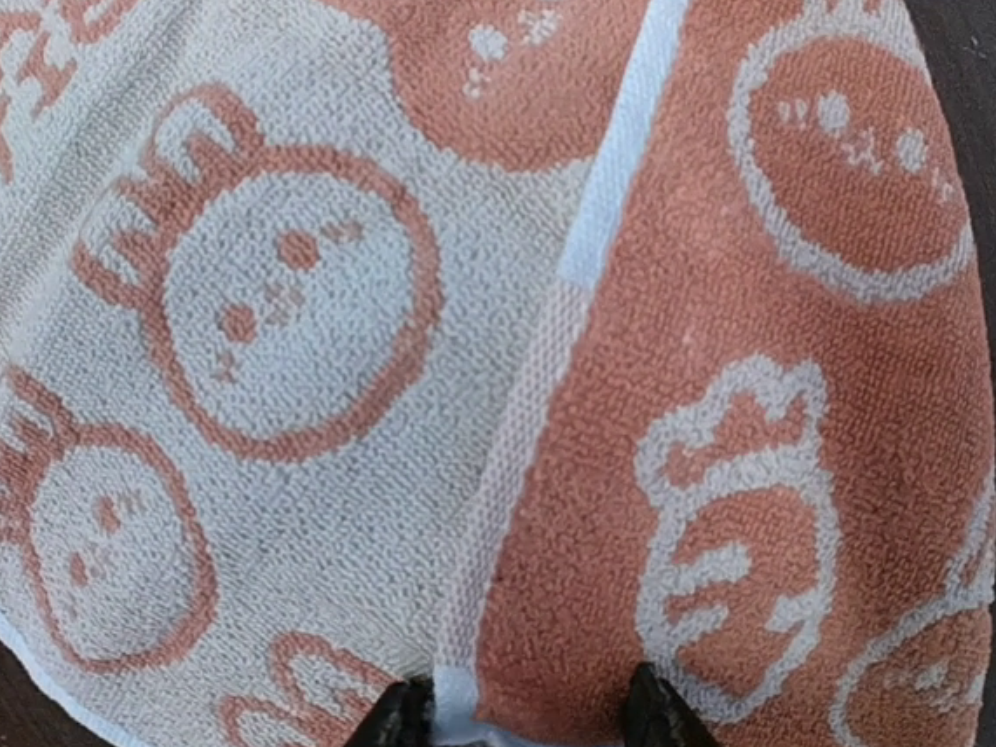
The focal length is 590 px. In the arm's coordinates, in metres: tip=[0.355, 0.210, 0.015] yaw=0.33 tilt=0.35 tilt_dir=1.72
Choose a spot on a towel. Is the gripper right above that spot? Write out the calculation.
Towel: at (504, 335)
Where the gripper would land: (529, 709)
Offset right in the picture ≈ -0.003 m
Offset up in the picture ≈ 0.063 m
Picture right, in the arm's axes = (cos(yaw), sin(yaw)) = (cos(0.33), sin(0.33)) = (0.946, 0.324)
Picture up, in the arm's axes = (-sin(yaw), cos(yaw)) = (-0.324, 0.946)
Move = offset right * picture right + offset up * picture up = -0.003 * (0.946, 0.324) + 0.063 * (-0.324, 0.946) = (-0.023, 0.059) m
Target = tip + move = (0.355, 0.210) + (-0.023, 0.059) = (0.332, 0.269) m
Distance to move = sqrt((-0.023)^2 + 0.059^2) = 0.063 m
Lined up (within 0.02 m)? 0.063 >= 0.02, so no
